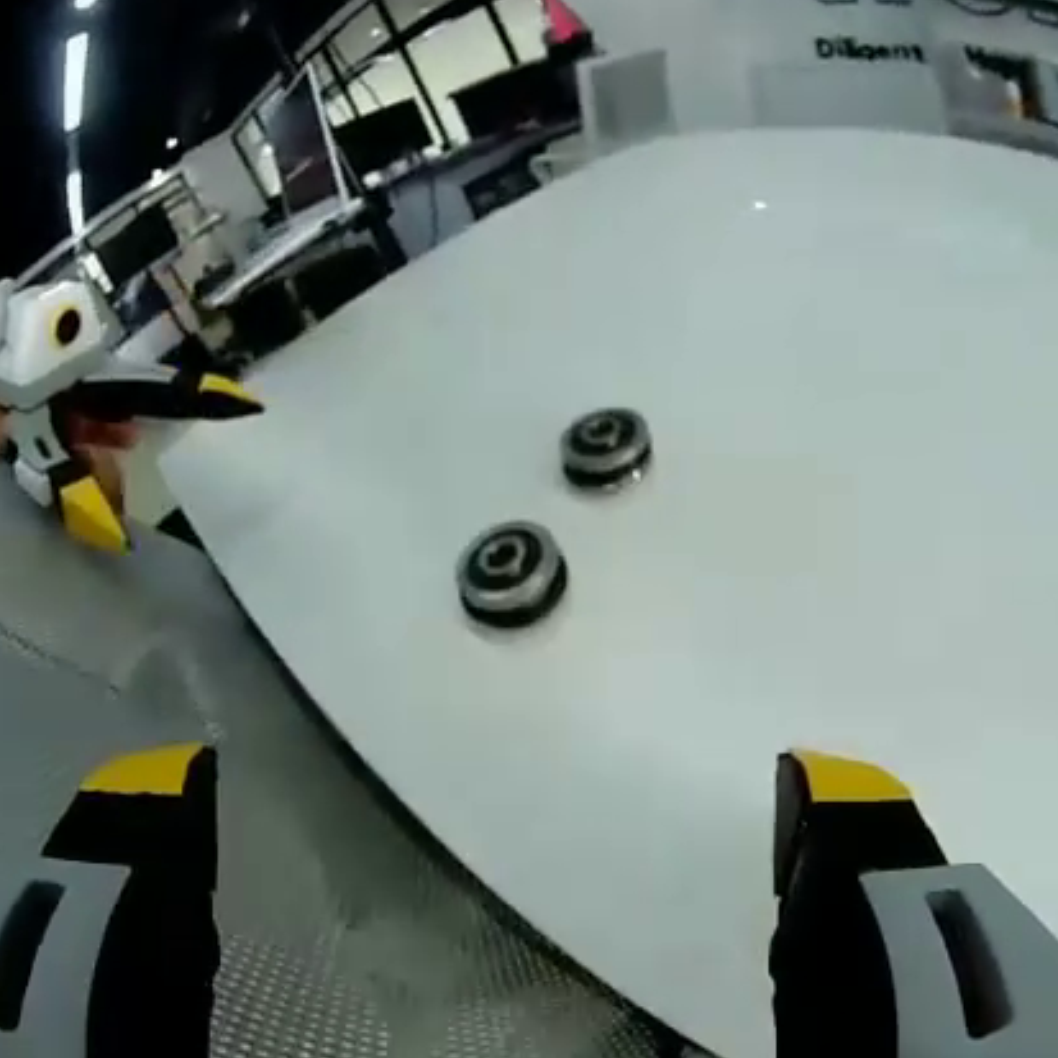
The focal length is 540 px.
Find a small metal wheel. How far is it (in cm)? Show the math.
Location: (508, 575)
Edges: (462, 597), (558, 555)
Size in the image = √((558 − 462)² + (597 − 555)²) = 105 px
Real size ≈ 4.0 cm
Depth = focal length × real size / size in the image = 540 × 4.0 / 105 = 20.6 cm
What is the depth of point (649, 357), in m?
0.312
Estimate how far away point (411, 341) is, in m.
0.475
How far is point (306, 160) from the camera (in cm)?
71.8
